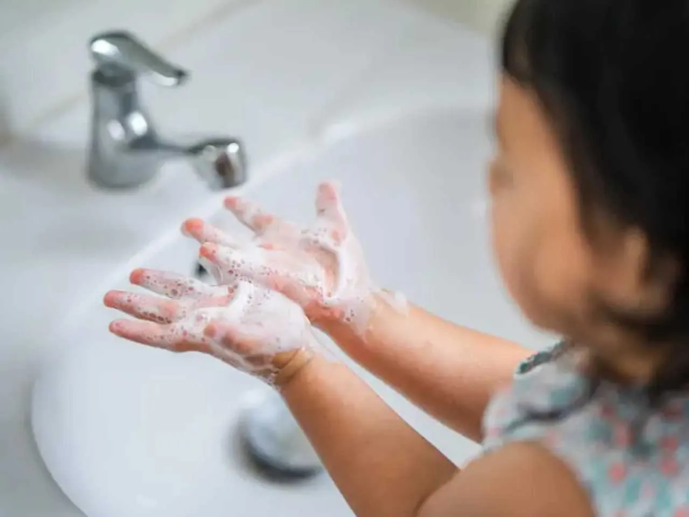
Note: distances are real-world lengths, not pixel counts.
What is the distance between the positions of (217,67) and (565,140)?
0.54 metres

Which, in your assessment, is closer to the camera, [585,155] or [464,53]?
[585,155]

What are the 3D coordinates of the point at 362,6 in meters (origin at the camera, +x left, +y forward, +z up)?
(-0.02, 0.92, 0.25)

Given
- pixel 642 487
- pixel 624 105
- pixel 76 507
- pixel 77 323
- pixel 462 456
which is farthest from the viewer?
pixel 462 456

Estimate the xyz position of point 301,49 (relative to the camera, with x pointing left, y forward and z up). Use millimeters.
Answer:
(39, 860, 191)

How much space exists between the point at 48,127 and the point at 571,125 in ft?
1.73

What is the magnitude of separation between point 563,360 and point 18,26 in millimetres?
476

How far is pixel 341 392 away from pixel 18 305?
228mm

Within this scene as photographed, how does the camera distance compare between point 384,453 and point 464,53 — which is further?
point 464,53

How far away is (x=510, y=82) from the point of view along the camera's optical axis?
372 mm

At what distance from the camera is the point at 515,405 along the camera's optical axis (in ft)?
1.53

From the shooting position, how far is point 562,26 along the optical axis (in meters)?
0.32

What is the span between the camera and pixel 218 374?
30.7 inches

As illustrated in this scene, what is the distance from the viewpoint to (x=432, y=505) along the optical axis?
0.47m

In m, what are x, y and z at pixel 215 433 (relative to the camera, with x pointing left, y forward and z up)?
(0.10, 0.76, -0.14)

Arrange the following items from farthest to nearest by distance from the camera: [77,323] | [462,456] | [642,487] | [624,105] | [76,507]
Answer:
[462,456], [77,323], [76,507], [642,487], [624,105]

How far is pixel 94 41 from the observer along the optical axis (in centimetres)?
64

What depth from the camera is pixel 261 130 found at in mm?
782

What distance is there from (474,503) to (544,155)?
16cm

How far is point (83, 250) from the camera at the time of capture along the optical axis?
67cm

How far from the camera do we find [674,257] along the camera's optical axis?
329mm

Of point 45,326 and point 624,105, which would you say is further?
point 45,326

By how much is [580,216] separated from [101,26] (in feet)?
1.74
